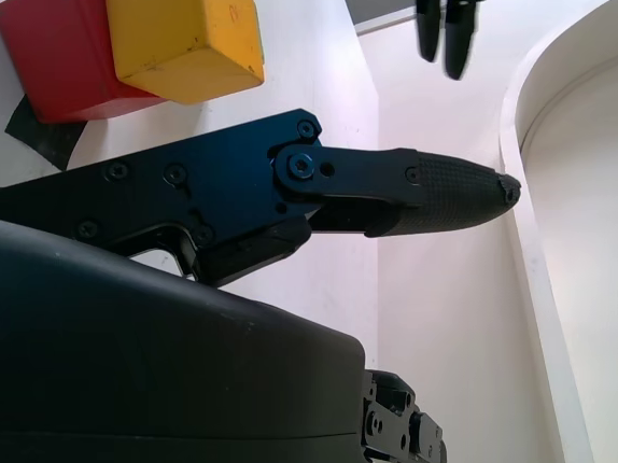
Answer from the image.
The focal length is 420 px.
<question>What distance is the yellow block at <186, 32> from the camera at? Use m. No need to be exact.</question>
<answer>approx. 0.14m</answer>
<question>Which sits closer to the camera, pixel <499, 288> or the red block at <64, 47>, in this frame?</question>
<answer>the red block at <64, 47></answer>
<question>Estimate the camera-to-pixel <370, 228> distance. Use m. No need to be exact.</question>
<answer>approx. 0.10m</answer>
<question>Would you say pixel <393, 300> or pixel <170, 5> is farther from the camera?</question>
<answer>pixel <393, 300></answer>
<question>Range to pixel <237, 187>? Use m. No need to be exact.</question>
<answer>approx. 0.08m</answer>
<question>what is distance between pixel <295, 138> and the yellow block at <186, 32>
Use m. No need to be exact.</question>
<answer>approx. 0.08m</answer>
